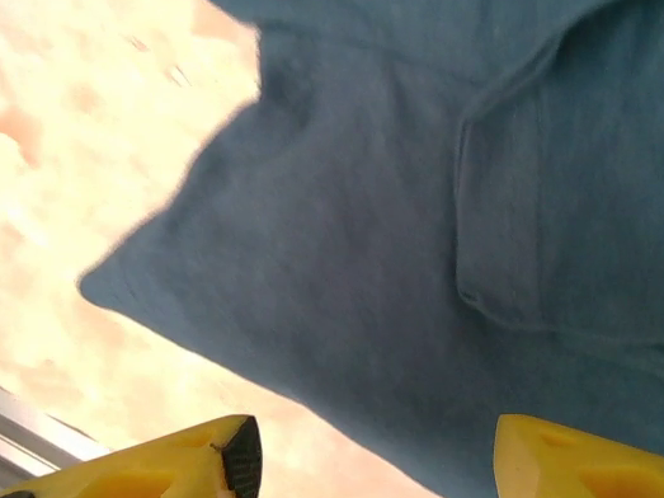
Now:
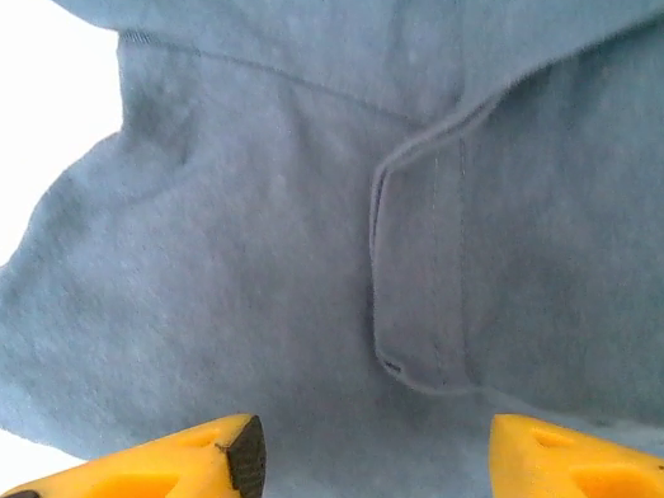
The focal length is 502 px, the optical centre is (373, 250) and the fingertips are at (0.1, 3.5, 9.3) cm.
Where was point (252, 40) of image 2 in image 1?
[361, 24]
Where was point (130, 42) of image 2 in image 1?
[268, 31]
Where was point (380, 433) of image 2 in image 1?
[458, 362]
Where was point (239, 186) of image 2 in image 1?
[346, 144]
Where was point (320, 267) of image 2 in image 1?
[411, 213]
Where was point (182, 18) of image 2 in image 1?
[307, 10]
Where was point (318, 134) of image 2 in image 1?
[414, 100]
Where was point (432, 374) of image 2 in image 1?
[508, 310]
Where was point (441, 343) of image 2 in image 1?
[517, 284]
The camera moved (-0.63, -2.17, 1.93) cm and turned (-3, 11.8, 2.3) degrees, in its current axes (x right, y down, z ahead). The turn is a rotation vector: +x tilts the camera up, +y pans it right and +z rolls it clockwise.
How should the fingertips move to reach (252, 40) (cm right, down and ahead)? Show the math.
Same point in image 1: (361, 24)
Lens distortion: small
With the camera's turn undone = (361, 24) rotated by (3, -11.8, -2.3) degrees = (244, -13)
Disparity in y = -13 - 40 = -53 px
Pixels from centre = -13 - 250 = -263 px
Depth = (focal length * move down - pixels from centre * move ahead) / disparity = (502 * (-2.17) - (-263) * 1.93) / (-53) = (-1089.34 - (-507.59)) / (-53) = -581.75 / (-53) = 11.0 cm
Right of the camera = (x - centre x) * depth / focal length = (252 - 373) * 11.0 / 502 = -2.7 cm
Down from the camera = (y - centre y) * depth / focal length = (40 - 250) * 11.0 / 502 = -4.6 cm
From the fingertips = (right, down, depth) - fingertips = (-2.7, -4.6, 11.0) - (0.1, 3.5, 9.3) = (-2.8, -8.1, 1.7) cm
Is that point where the fingertips would close? no
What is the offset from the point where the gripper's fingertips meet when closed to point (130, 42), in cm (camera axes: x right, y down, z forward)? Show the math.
Same point in image 1: (268, 31)
Lens distortion: small
With the camera's turn undone = (268, 31) rotated by (3, -11.8, -2.3) degrees = (139, -11)
Disparity in y = -11 - 42 = -53 px
Pixels from centre = -11 - 250 = -261 px
Depth = (focal length * move down - pixels from centre * move ahead) / disparity = (502 * (-2.17) - (-261) * 1.93) / (-53) = (-1089.34 - (-503.73)) / (-53) = -585.61 / (-53) = 11.0 cm
Right of the camera ≈ -5.5 cm
Down from the camera ≈ -4.7 cm
From the fingertips = (right, down, depth) - fingertips = (-5.5, -4.7, 11.0) - (0.1, 3.5, 9.3) = (-5.6, -8.2, 1.7) cm
Is that point where the fingertips would close? no
